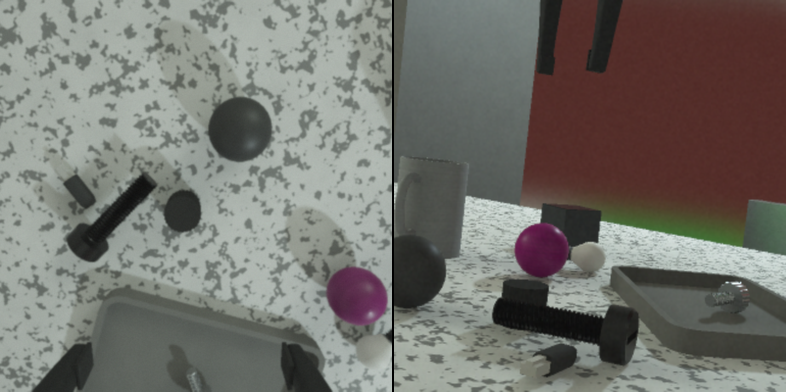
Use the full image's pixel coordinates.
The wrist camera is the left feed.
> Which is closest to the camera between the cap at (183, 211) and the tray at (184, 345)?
cap
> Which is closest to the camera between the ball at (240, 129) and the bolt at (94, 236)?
ball
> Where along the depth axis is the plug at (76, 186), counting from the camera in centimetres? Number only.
31.9
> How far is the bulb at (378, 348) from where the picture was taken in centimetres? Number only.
34.0
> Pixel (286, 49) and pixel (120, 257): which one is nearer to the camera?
pixel (286, 49)
